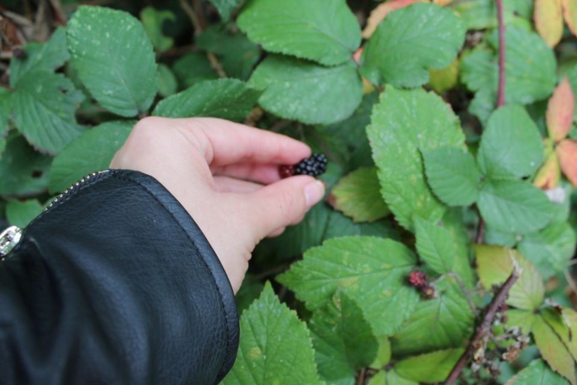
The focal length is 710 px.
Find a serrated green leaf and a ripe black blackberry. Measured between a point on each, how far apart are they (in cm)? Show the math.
Serrated green leaf: pixel (404, 149), depth ≈ 31.5 cm
Ripe black blackberry: pixel (306, 166), depth ≈ 32.9 cm
Offset across the image ≈ 4.4 cm
Depth offset = 32.9 − 31.5 = 1.4 cm
Total distance = √(offset across the image² + depth offset²) = √(4.4² + 1.4²) = 4.6 cm
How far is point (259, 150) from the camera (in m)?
0.320
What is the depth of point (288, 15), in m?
0.330
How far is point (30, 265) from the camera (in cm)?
22.5
